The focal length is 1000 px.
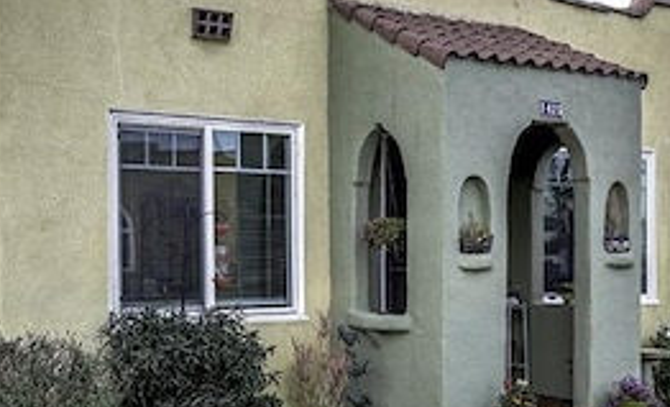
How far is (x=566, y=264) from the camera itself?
35.1 feet

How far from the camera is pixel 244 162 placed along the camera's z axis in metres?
8.96

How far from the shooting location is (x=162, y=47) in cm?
847

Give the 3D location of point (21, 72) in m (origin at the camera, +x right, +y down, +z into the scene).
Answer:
(-2.48, -1.04, 7.69)

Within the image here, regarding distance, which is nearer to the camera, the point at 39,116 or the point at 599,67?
the point at 39,116

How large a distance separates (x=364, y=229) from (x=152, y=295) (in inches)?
78.9

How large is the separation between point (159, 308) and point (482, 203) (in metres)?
2.81

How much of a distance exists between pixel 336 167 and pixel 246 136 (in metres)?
0.91

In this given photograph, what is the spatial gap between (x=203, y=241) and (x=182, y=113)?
1129mm

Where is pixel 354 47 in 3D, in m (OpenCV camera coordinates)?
(0.15, -1.42, 9.19)

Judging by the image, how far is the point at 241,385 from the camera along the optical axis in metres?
7.82

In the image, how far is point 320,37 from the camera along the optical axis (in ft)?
30.9

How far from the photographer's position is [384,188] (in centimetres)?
931

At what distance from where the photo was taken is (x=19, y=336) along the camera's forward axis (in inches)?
297

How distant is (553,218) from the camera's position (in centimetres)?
1071

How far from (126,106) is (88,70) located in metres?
0.44

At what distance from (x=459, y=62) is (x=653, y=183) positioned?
4.52 m

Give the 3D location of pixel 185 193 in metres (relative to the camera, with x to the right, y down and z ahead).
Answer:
(-1.31, -0.09, 8.64)

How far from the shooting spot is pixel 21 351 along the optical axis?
711cm
